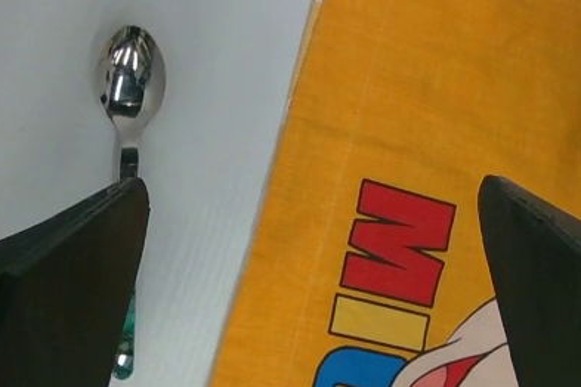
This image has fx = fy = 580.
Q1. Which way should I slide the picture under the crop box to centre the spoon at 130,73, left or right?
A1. Right.

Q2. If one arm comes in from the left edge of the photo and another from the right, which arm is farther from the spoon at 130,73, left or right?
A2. Right.

